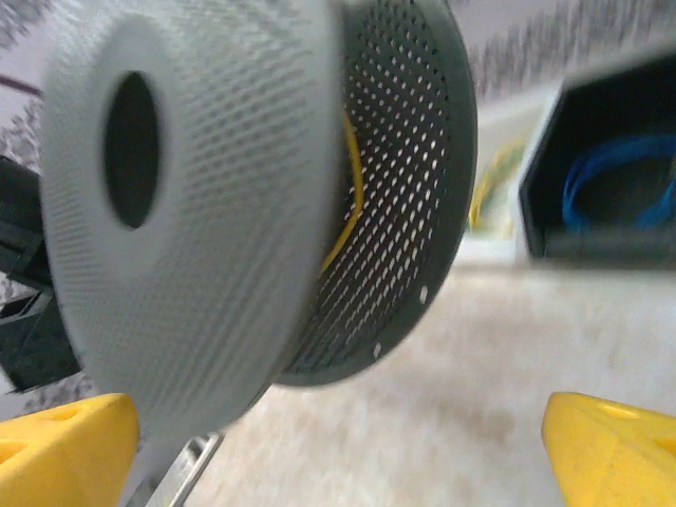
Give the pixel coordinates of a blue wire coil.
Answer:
(614, 179)

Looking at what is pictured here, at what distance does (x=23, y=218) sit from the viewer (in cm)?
27.6

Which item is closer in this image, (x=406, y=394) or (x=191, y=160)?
(x=191, y=160)

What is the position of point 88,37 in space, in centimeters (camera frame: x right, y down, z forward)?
(-9.5, -8.4, 15.7)

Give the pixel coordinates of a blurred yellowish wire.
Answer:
(488,188)

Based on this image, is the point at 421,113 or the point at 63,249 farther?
the point at 63,249

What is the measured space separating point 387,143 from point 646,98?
363 mm

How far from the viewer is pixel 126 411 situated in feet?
0.295

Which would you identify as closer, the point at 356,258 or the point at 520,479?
the point at 356,258

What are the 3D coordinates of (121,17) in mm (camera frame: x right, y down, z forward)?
(-72, -81, 138)

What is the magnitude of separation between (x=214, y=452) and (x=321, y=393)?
226 millimetres

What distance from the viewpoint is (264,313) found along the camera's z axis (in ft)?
0.322

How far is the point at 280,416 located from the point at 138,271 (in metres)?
0.470

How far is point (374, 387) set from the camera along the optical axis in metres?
0.464

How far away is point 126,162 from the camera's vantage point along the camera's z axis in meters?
0.158

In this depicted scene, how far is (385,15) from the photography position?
14.2cm

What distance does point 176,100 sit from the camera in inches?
4.51

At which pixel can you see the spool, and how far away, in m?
(211, 189), 0.107 m

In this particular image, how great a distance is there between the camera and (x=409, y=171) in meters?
0.140

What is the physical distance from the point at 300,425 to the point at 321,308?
40.1 centimetres
